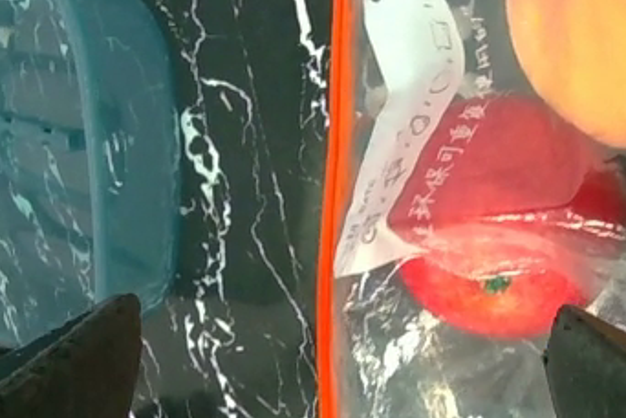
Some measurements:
In OpenGL-style texture coordinates with v = 0 at the bottom of the image, which has the greater v, the white label at (412, 28) or the red fruit at (513, 208)?
The white label
If the white label at (412, 28) and the red fruit at (513, 208) were packed in a box in reverse order from how the photo shows them, which side would the red fruit at (513, 208) be on, right or left?
Left
Which image half, right or left, should the arm drop a lid in so it is on the other side from the red fruit at (513, 208)?
Left
With the camera held level facing south, which way from centre lies the white label at (412, 28), east or west?
West
